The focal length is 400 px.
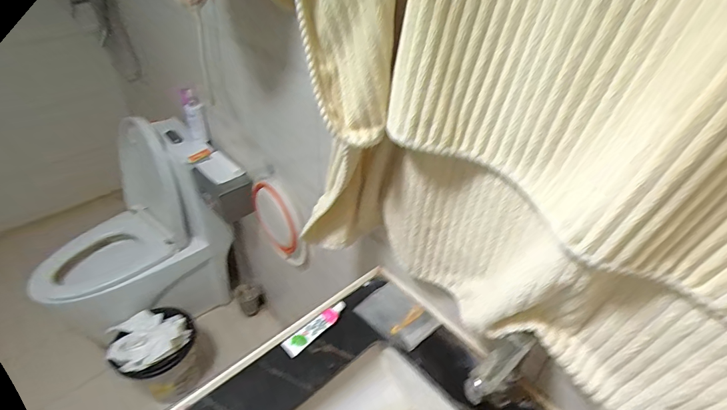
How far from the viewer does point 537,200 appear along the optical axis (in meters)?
0.467

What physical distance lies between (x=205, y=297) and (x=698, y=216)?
1.659 meters

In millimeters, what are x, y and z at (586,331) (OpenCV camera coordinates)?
(295, 167, 529)

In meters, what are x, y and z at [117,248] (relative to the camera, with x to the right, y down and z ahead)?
(-0.957, 0.168, 1.561)

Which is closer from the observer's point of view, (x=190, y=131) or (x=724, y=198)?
(x=724, y=198)

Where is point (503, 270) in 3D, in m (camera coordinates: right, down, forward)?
(0.203, 0.096, 0.583)

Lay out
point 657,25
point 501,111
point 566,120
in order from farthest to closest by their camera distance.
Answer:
point 501,111 > point 566,120 > point 657,25

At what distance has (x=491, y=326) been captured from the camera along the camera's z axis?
1.930 ft

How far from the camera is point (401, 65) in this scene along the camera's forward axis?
48.1 centimetres

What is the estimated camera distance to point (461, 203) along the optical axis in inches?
23.64

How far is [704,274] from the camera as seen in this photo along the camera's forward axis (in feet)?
1.270

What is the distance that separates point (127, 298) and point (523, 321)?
1.515m

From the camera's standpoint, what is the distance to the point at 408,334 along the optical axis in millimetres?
771

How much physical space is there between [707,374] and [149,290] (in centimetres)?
164.7

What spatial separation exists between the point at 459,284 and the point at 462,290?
1.1 cm

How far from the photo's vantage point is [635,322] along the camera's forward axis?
468 mm

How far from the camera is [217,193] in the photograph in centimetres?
127.8

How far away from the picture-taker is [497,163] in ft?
1.670

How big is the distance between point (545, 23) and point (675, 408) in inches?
18.31

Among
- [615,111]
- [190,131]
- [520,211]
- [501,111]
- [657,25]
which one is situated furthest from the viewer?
[190,131]

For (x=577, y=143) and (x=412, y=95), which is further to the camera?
(x=412, y=95)

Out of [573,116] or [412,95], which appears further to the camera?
[412,95]

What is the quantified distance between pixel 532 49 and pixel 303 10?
260 mm
